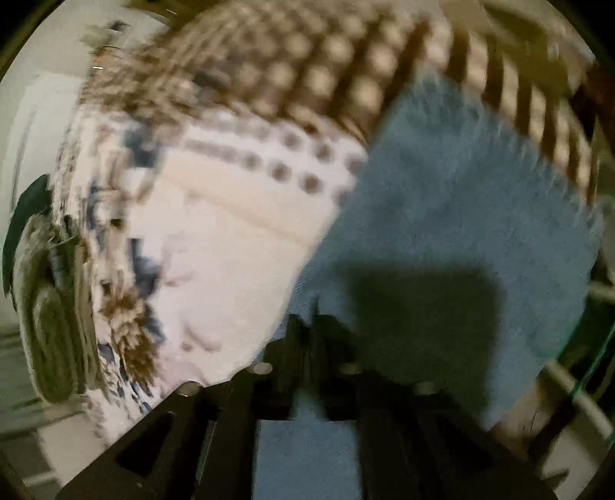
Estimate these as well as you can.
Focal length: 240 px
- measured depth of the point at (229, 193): 6.8 in
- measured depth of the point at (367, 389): 2.5 in
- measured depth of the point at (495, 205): 4.1 in
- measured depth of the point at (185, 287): 7.7 in
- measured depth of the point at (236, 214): 6.7 in
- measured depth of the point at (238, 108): 6.4 in
